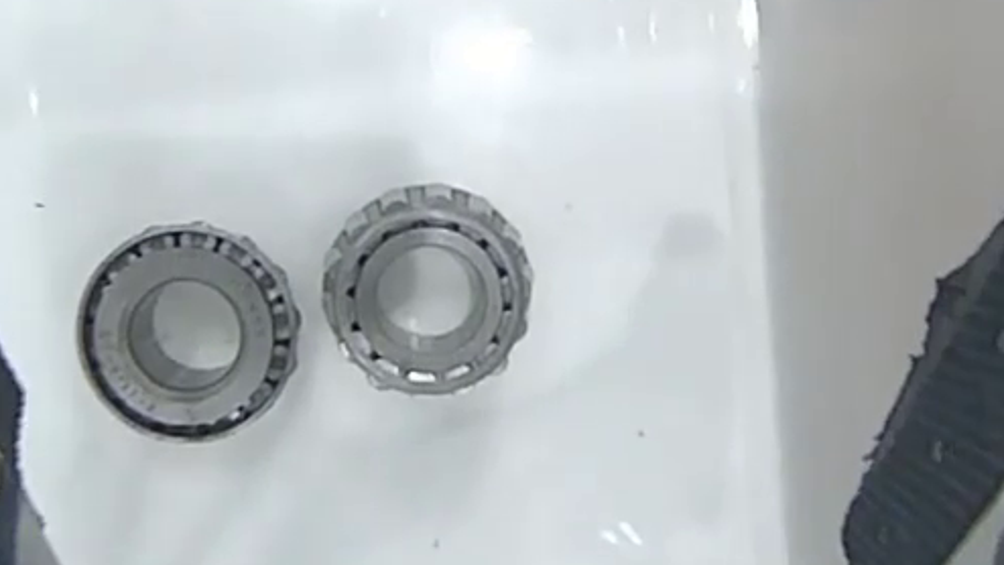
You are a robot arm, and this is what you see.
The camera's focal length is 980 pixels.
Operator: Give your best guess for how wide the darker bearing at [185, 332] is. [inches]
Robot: 1.5
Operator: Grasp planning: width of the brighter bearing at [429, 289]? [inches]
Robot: 1.4
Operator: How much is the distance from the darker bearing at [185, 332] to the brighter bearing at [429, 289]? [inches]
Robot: 1.8
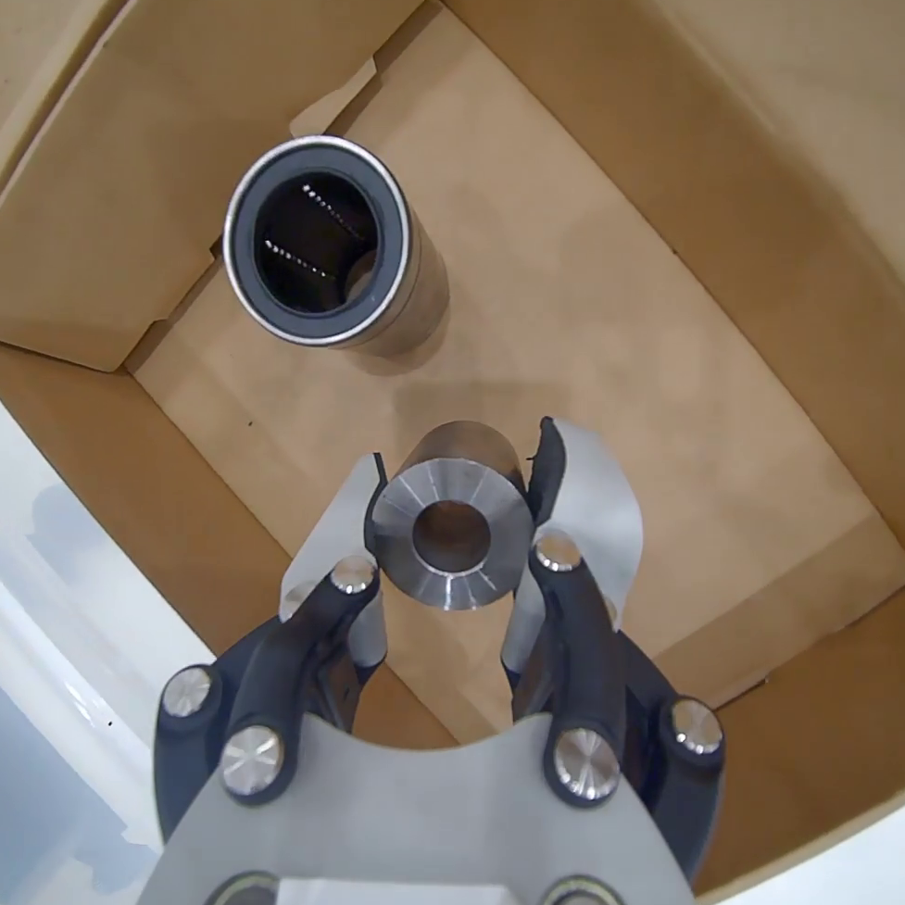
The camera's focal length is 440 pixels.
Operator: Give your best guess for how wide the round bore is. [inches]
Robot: 0.7
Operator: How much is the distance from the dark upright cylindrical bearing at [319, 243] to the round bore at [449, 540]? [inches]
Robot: 3.8
